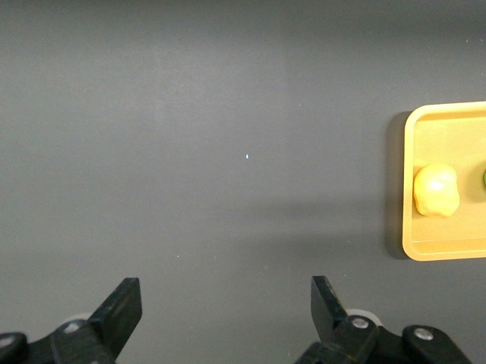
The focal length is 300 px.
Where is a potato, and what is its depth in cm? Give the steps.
Location: (435, 190)
Edge pixels: (436, 163), (436, 216)
Span in the image = 216 - 163 = 53 px
Physical span ≈ 8.6 cm
Distance from the camera = focal length × physical span / span in the image = 300 × 8.6 / 53 = 48.7 cm
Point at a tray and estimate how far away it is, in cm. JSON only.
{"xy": [448, 246], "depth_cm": 51.8}
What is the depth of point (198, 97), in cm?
49.3
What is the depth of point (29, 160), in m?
0.509
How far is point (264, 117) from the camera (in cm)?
49.8
